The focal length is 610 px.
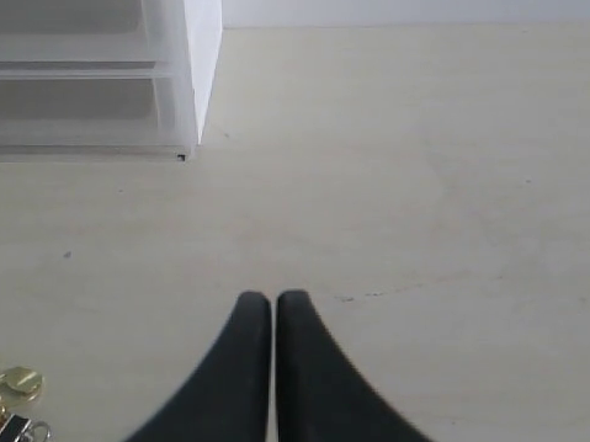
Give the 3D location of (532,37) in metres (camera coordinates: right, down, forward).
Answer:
(0.248, -0.192, 0.633)

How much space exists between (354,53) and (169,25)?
0.250 m

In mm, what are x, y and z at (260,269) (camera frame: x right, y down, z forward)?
(-21, 29, 374)

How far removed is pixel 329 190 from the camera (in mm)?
435

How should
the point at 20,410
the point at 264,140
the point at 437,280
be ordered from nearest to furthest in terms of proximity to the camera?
1. the point at 20,410
2. the point at 437,280
3. the point at 264,140

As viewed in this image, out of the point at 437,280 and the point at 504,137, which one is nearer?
the point at 437,280

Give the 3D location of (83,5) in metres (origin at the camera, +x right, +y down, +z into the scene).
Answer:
(-0.141, -0.143, 0.393)

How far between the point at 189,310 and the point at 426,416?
5.45 inches

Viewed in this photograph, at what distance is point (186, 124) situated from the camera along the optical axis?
1.496 ft

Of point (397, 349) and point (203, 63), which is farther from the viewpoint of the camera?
point (203, 63)

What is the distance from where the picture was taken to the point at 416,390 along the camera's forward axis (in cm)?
31.0

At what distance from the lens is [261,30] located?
653mm

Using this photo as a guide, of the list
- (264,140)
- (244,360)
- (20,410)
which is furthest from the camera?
(264,140)

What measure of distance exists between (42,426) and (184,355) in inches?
2.89

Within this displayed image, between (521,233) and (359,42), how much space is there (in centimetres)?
31.0

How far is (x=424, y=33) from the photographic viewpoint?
2.105ft

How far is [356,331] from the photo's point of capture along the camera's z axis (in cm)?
33.7

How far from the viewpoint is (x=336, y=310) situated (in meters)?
0.348

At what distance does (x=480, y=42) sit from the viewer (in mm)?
625

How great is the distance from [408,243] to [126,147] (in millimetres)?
228

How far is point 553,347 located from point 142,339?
21.8cm

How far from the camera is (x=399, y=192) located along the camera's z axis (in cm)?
43.2

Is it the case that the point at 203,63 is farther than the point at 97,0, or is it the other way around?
the point at 203,63
